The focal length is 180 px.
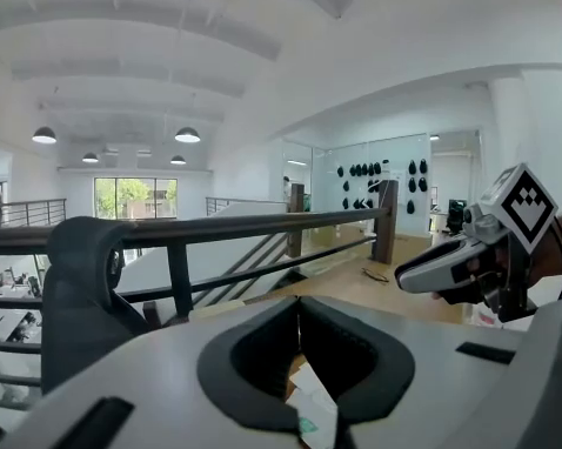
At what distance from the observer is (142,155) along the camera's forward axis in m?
4.301

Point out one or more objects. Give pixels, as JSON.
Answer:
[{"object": "pack", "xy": [315, 410]}]

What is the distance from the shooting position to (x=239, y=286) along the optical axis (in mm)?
2259

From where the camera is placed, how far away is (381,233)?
4.659ft

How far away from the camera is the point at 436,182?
162.28 inches

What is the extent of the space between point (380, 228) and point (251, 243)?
157.4cm

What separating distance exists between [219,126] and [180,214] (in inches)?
114.43

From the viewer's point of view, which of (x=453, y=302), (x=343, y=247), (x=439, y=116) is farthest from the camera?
(x=439, y=116)

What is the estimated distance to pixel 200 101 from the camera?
3503mm

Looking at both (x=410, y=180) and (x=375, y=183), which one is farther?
(x=375, y=183)

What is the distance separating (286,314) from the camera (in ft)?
0.310

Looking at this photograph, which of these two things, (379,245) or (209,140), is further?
(209,140)

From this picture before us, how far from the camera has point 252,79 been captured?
304.4 cm

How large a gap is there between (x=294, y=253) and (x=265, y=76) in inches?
129.81

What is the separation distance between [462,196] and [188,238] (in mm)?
6274

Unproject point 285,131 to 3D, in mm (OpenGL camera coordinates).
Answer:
(49, 1502, -2638)

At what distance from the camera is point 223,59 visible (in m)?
2.398

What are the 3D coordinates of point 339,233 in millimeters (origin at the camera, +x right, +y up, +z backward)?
(1237, -198, -3674)
